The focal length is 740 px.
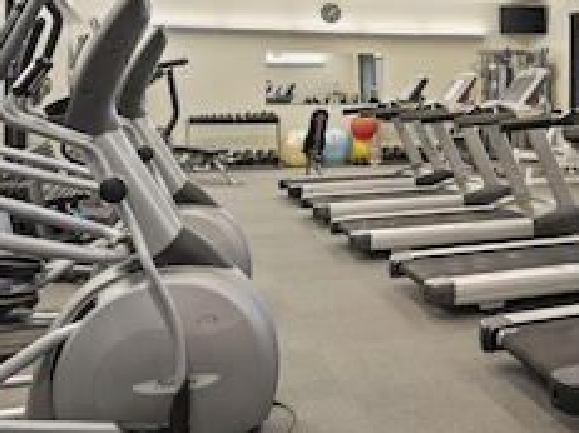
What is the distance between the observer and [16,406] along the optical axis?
316 centimetres

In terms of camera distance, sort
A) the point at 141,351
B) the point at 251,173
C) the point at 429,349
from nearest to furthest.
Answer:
1. the point at 141,351
2. the point at 429,349
3. the point at 251,173

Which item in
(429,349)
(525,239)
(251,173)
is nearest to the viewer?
(429,349)

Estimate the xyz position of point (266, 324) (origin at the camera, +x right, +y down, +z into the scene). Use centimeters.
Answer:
(-5, 34, 251)

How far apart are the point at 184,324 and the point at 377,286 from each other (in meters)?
2.51

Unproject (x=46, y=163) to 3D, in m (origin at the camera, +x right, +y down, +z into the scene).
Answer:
(-1.11, -0.27, 3.70)

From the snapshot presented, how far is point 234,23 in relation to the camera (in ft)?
40.0

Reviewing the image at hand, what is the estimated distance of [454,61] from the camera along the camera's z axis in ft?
43.1

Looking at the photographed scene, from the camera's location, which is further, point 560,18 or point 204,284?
point 560,18

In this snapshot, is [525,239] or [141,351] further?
[525,239]

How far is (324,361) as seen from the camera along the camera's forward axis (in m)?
3.46

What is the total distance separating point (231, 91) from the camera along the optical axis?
12.7 meters

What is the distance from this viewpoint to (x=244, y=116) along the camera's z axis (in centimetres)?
1248

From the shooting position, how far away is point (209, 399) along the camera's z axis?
2.45 metres

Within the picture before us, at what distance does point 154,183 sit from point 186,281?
395mm

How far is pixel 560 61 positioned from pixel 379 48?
3225 millimetres

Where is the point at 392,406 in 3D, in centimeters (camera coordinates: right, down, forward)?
(42, 73, 293)

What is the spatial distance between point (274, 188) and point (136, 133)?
563cm

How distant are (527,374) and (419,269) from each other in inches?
51.8

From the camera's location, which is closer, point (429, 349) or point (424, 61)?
point (429, 349)

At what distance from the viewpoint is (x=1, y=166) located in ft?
9.62

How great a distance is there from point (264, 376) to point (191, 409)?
0.23m

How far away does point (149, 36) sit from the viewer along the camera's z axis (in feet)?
9.86
